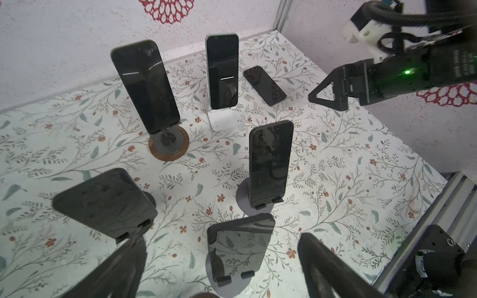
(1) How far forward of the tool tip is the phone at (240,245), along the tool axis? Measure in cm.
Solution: That'd be 6.1 cm.
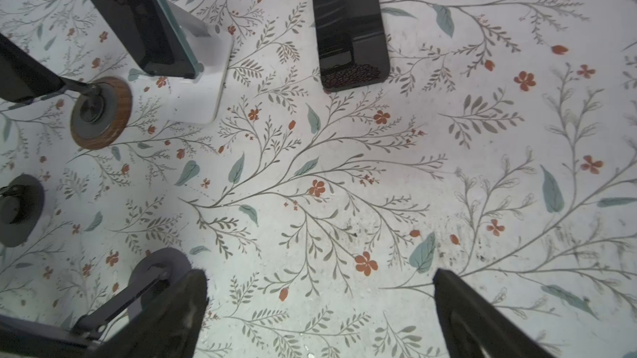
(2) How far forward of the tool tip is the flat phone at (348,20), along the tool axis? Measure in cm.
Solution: That'd be 22.5 cm.
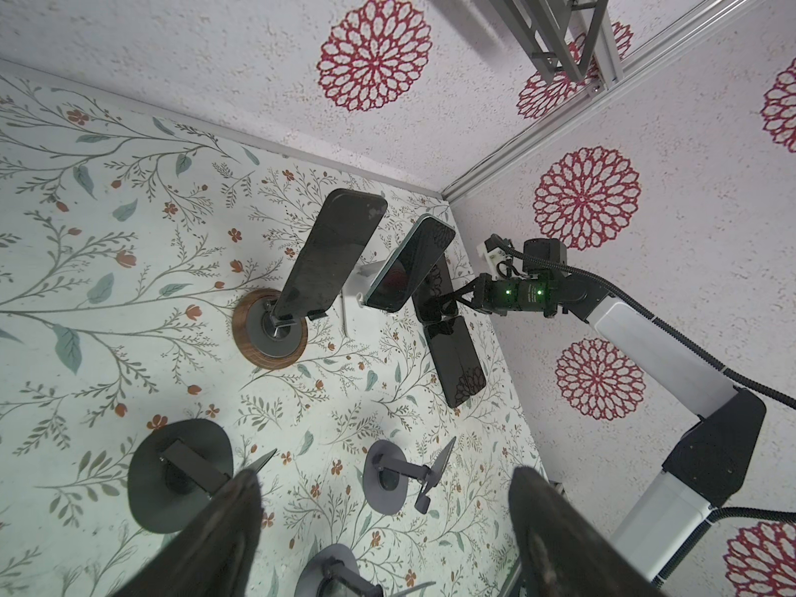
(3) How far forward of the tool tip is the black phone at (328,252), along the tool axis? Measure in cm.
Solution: That'd be 23.5 cm.
